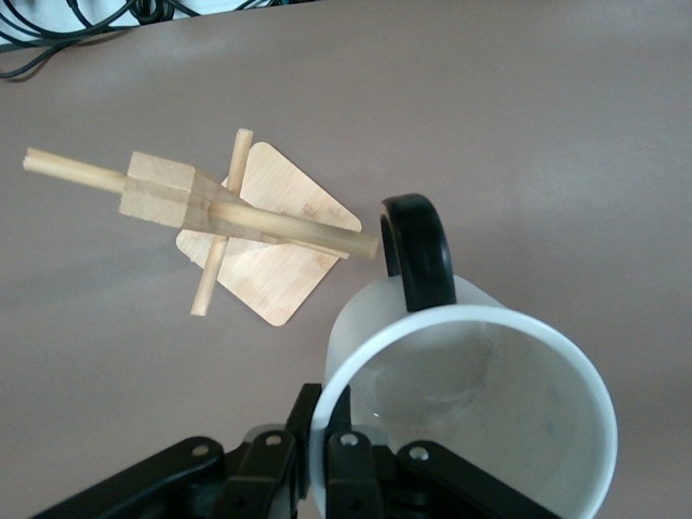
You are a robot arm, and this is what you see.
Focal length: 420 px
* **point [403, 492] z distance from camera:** 10.7 cm.
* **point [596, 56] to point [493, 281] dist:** 30.8 cm.
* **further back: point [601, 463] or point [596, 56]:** Point [596, 56].
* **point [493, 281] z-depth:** 51.4 cm.
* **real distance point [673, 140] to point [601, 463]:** 55.6 cm.
